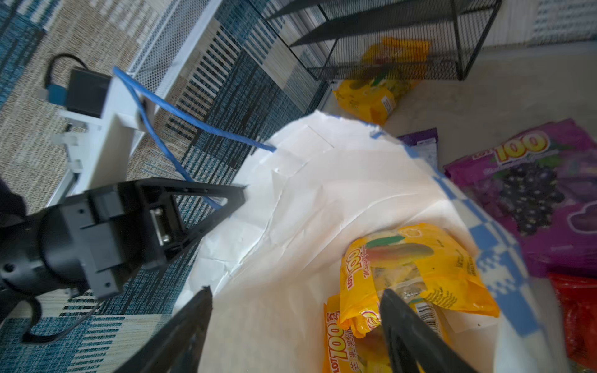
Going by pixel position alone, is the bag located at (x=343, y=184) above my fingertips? Yep.
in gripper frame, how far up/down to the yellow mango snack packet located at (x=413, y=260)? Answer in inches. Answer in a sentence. Shift 3.3 inches down.
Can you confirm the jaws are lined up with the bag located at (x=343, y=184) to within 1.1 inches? nope
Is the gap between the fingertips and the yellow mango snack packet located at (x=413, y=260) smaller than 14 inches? yep
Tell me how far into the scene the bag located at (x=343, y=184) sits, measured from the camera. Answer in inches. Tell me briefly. Looks like 9.1 inches.
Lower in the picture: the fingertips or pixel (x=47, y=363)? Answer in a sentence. In the picture, pixel (x=47, y=363) appears lower than the fingertips.
